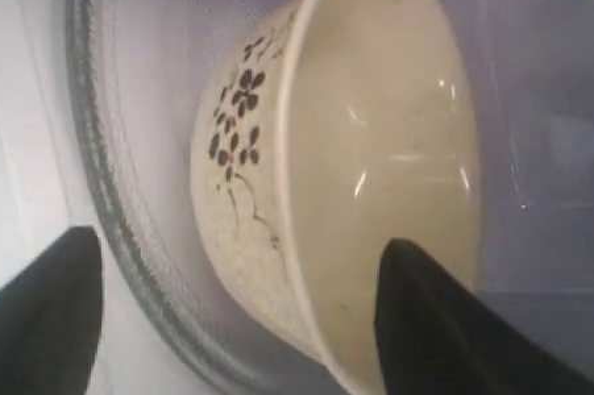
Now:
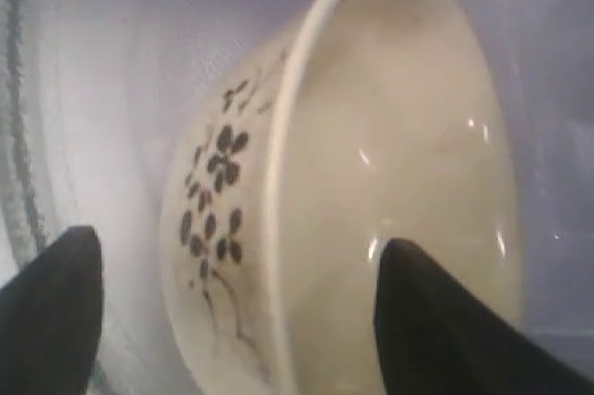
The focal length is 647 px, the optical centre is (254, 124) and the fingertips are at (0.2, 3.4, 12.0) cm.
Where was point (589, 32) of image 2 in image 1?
[566, 29]
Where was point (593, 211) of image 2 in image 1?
[561, 185]
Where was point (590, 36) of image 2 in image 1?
[567, 33]
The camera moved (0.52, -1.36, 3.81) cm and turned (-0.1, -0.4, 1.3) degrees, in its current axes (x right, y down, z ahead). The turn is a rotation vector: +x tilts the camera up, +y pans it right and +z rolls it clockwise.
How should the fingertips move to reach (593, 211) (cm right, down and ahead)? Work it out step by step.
Match in image 1: (561, 185)
Lens distortion: small
Corrected for the turn = (561, 185) rotated by (0.1, 0.4, -1.3) degrees = (568, 177)
Shift in y = 177 - 211 = -34 px
Pixels from centre = 177 - 124 = 53 px
Depth = (focal length · move down - pixels from centre · move ahead) / shift = (647 · (-1.36) - 53 · 3.81) / (-34) = (-879.92 - 201.93) / (-34) = -1081.85 / (-34) = 31.8 cm
Right of the camera ≈ 16.5 cm
Down from the camera ≈ 4.2 cm
From the fingertips = (right, down, depth) - fingertips = (16.5, 4.2, 31.8) - (0.2, 3.4, 12.0) = (16.3, 0.8, 19.8) cm
Between the fingers? no
